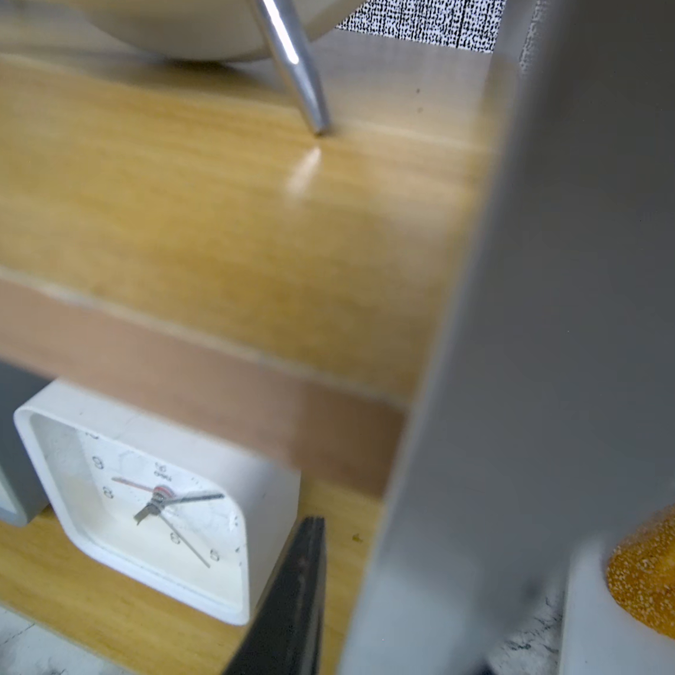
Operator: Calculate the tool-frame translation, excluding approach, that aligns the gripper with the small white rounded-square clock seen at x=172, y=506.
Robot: Shift 68 millimetres to the left and 37 millimetres down.
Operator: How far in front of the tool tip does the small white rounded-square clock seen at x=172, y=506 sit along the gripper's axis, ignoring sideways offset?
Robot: 37 millimetres.
